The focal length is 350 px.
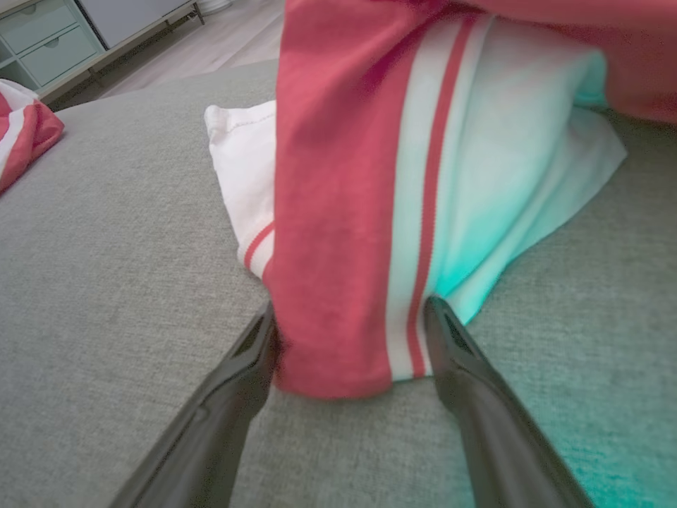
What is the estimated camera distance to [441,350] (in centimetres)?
8.2

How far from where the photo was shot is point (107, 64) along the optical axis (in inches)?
86.38

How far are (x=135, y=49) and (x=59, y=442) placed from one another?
9.816ft

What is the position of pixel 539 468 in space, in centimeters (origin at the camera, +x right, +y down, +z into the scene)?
(3.3, 3.6, 5.3)

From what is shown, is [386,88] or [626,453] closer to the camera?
[626,453]

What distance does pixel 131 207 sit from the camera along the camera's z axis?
0.590 feet

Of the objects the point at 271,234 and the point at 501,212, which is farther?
the point at 271,234

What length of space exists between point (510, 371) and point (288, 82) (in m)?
0.100

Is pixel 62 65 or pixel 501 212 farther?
pixel 62 65

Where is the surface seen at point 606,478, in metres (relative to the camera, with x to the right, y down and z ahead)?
(0.055, 0.046, 0.064)

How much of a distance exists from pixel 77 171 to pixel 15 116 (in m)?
0.146

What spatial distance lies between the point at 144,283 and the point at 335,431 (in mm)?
100

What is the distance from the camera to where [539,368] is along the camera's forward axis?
0.080 metres

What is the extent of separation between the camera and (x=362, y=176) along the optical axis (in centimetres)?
9.0

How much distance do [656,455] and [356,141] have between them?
9.8 centimetres

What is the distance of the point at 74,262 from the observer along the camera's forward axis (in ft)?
0.535

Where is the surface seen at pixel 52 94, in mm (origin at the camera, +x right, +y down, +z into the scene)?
(-1407, -786, 1753)

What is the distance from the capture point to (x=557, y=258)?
97mm

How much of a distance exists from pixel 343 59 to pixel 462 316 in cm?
7.7

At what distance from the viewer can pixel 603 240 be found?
0.098 m

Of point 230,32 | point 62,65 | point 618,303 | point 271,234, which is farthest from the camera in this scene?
point 230,32

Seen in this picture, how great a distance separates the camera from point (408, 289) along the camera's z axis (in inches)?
3.48

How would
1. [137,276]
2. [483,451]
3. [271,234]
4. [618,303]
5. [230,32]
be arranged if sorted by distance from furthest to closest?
[230,32], [137,276], [271,234], [618,303], [483,451]
